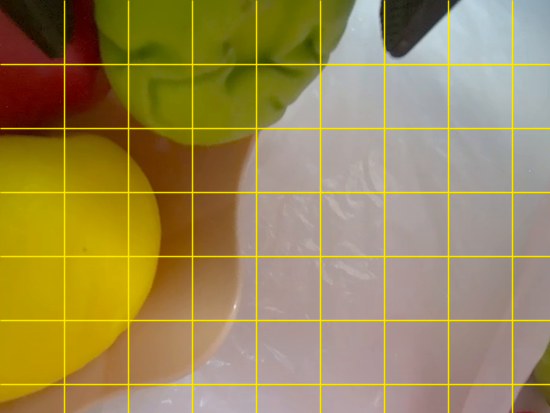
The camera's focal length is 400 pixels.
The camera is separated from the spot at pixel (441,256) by 20.3 cm.
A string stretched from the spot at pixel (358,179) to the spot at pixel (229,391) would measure 10.8 cm.
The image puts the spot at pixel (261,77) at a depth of 9.4 cm.
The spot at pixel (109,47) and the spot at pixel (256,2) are 3.3 cm apart.
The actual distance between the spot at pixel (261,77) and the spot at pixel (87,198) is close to 5.2 cm.
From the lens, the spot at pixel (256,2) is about 8.2 cm away.
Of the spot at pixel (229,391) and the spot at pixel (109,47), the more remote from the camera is the spot at pixel (229,391).
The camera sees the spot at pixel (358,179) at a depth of 19.4 cm.
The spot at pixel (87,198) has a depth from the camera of 10.1 cm.
